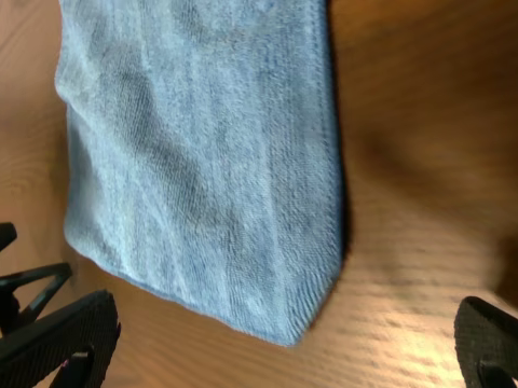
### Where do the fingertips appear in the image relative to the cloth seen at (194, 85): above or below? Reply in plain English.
In the image, the fingertips are below the cloth seen at (194, 85).

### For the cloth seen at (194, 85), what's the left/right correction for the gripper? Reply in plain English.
About 0.050 m left, I think.

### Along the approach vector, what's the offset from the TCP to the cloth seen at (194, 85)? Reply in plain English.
Approx. 0.127 m.

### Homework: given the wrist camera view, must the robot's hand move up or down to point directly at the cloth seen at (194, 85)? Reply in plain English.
Looks like up.

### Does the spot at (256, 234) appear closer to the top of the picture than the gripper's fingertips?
Yes.

